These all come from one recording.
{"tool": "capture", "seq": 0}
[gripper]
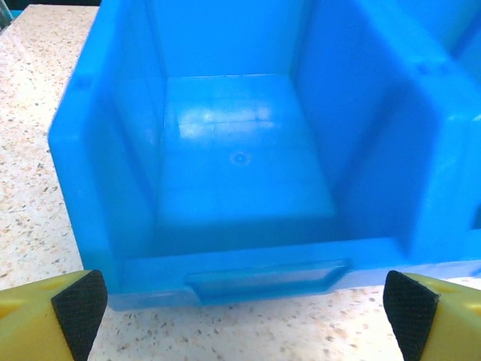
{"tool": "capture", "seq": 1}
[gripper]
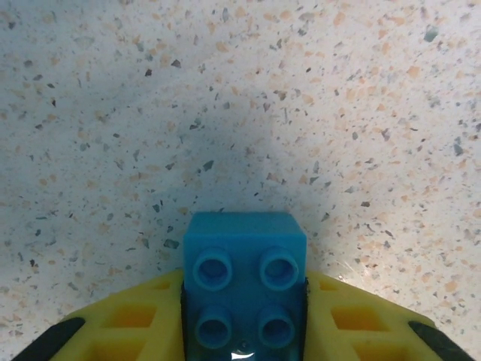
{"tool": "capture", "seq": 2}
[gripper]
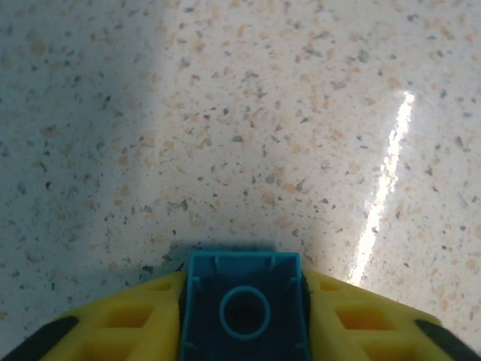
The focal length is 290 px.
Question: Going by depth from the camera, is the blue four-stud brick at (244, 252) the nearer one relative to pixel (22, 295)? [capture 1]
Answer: yes

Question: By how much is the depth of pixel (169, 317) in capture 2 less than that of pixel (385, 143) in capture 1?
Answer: 26 millimetres

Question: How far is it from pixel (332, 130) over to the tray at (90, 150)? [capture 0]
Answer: about 158 millimetres

